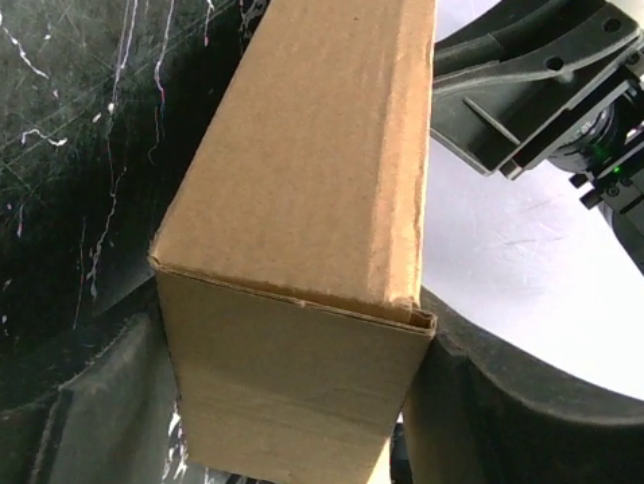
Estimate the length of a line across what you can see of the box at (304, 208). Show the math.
Actual size ≈ 5.1 cm
Edges: (169, 206), (423, 211)
Size in the image = √((423 − 169)² + (211 − 206)²) = 254 px
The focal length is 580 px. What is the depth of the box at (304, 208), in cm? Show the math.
Depth = focal length × actual size ÷ size in the image = 580 × 5.1 ÷ 254 = 11.6 cm
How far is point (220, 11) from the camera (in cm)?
17.3
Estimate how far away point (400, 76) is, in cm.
15.2
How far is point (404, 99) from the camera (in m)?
0.15
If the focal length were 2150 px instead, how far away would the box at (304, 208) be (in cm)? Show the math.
Depth = focal length × actual size ÷ size in the image = 2150 × 5.1 ÷ 254 = 43.2 cm
